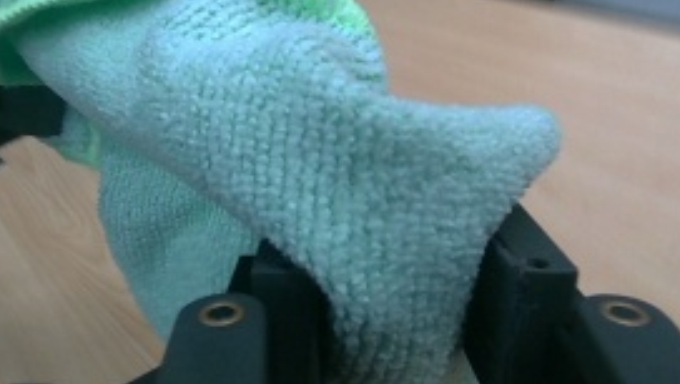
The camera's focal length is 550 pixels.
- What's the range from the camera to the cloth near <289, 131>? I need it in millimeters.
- around 77 millimeters
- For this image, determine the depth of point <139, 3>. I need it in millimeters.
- around 96 millimeters
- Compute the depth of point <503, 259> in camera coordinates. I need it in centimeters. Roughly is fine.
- around 7 centimeters
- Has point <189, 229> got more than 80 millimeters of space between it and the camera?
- yep
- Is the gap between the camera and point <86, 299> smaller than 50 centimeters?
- yep
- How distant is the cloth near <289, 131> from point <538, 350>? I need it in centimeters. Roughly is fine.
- around 5 centimeters
